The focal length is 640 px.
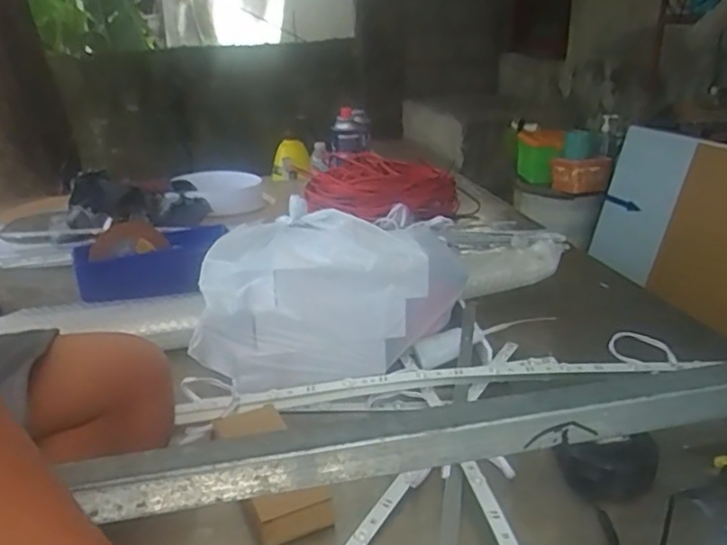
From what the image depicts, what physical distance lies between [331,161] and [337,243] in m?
0.604

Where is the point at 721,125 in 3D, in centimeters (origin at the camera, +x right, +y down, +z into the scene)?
(106.2, -43.6, 188.4)

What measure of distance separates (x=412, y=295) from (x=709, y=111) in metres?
1.681

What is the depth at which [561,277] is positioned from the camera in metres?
0.954

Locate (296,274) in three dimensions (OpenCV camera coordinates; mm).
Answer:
(-69, 2, 663)

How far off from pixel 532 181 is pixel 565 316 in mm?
1754

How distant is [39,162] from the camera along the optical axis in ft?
6.314

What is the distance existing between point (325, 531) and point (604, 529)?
0.216 meters

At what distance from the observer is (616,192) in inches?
87.78

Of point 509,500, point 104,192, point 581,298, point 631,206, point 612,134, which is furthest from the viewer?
point 612,134

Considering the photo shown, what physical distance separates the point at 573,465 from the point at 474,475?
84mm

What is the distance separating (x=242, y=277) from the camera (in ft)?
2.226

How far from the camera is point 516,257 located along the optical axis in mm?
858

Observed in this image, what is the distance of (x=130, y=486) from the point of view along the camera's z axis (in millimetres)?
258

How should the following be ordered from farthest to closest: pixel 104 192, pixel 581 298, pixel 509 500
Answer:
pixel 104 192 → pixel 581 298 → pixel 509 500

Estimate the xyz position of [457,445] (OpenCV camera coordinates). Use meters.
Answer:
(0.042, 0.077, 0.282)

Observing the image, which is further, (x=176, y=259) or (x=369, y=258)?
(x=176, y=259)

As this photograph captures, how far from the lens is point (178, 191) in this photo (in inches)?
49.11

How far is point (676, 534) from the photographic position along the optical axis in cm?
47.7

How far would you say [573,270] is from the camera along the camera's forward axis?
952mm

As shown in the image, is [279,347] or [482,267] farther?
[482,267]

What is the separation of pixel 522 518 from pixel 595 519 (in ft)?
0.184

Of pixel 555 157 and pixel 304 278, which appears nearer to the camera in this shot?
pixel 304 278
